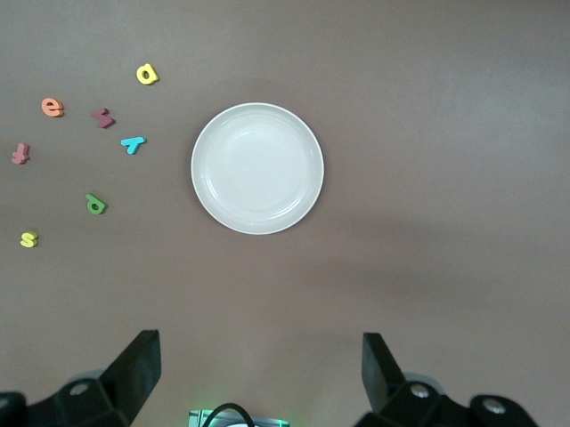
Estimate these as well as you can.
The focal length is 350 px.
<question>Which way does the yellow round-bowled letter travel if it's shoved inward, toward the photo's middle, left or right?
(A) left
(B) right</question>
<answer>B</answer>
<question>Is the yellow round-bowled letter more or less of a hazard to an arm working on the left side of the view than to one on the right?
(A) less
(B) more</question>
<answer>B</answer>
